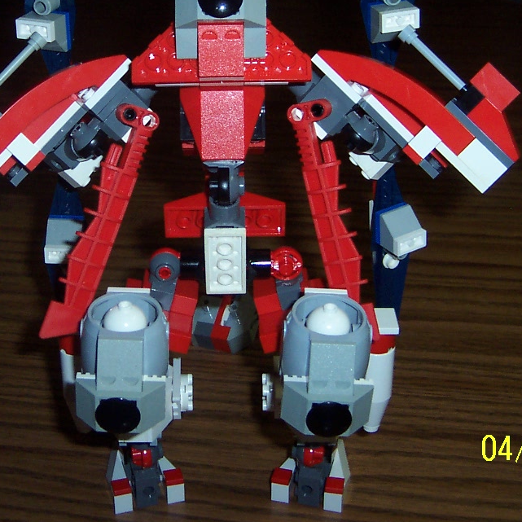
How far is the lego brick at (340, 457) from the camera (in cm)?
49.1
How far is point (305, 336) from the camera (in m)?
0.36
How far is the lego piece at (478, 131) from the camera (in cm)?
37.8
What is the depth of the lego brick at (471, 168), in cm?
37.8
